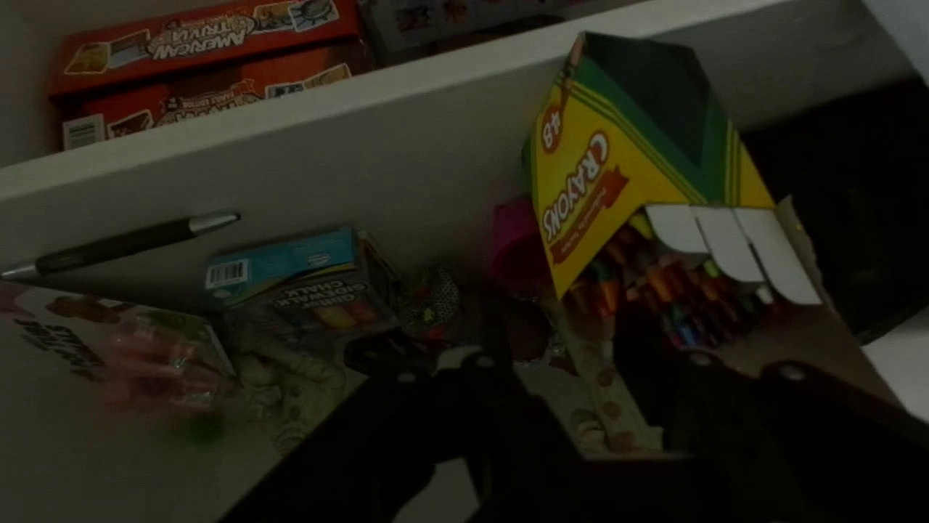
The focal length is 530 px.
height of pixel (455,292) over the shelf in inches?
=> Its height is 1.1 inches.
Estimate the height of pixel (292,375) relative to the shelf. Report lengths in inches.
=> It's 0.9 inches up.
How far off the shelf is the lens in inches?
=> It's 7.2 inches up.
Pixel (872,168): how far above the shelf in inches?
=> It's 1.5 inches up.
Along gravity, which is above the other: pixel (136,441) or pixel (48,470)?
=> It's pixel (48,470).
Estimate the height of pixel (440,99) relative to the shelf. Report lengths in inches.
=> It's 0.0 inches up.
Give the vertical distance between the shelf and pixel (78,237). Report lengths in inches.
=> It's 0.0 inches up.
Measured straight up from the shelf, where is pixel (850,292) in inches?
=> Its height is 3.3 inches.
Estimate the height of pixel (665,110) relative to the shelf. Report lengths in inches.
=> It's 1.6 inches up.
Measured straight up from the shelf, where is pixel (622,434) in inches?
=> It's 4.5 inches up.
